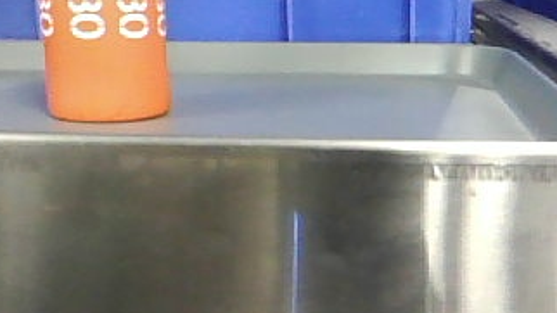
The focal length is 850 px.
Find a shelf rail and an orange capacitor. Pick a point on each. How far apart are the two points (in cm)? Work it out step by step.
Shelf rail: pixel (322, 253), depth ≈ 20.7 cm
Orange capacitor: pixel (99, 6), depth ≈ 30.5 cm
Offset in the image plane ≈ 11.6 cm
Depth offset = 30.5 − 20.7 = 9.8 cm
Total distance = √(offset in the image plane² + depth offset²) = √(11.6² + 9.8²) = 15.2 cm
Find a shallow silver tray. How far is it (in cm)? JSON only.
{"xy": [339, 85], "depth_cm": 41.6}
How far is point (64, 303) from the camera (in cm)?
22.5
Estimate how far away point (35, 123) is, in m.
0.327
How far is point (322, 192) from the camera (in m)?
0.199
